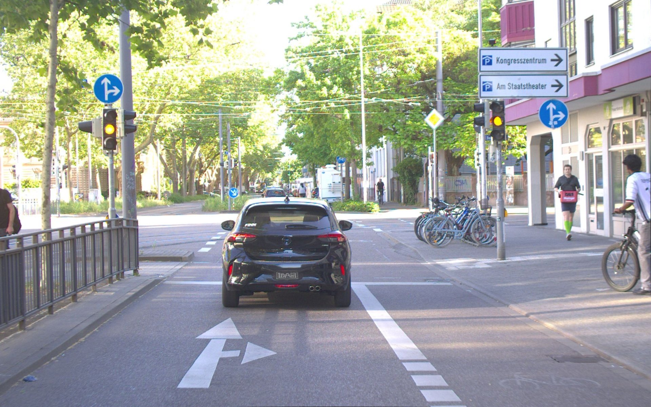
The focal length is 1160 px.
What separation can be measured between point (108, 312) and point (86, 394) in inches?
202

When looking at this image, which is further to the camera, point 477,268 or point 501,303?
point 477,268

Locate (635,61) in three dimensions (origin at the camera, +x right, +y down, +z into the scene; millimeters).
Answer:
(7335, -3206, 27306)

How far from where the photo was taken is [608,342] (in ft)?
38.6

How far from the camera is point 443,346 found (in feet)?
39.0

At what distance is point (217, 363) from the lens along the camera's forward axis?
34.3ft

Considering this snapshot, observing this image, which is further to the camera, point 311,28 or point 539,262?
point 311,28

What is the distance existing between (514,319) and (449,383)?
5.03 meters

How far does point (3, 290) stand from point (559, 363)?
516 centimetres

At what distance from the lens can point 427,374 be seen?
9.91m

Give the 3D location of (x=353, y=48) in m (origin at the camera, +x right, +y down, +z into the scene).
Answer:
(1.74, -8.74, 67.70)

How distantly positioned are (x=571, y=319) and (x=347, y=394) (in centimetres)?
560

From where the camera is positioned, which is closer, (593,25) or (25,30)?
(25,30)

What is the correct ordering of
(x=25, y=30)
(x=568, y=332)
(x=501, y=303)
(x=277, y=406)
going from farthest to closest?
(x=25, y=30)
(x=501, y=303)
(x=568, y=332)
(x=277, y=406)

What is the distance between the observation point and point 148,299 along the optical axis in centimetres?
1643

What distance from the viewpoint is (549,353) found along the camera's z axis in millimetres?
11259

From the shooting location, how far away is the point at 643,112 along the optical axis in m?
26.3

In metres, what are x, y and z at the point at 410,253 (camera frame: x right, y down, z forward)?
(2.05, 1.27, 27.44)

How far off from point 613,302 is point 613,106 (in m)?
14.9

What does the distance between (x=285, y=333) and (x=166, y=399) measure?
13.5ft

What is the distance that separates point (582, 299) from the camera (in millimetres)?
15881

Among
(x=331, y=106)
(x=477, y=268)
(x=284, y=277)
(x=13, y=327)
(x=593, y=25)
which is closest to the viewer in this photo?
(x=13, y=327)

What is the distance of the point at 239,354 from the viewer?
11037 mm
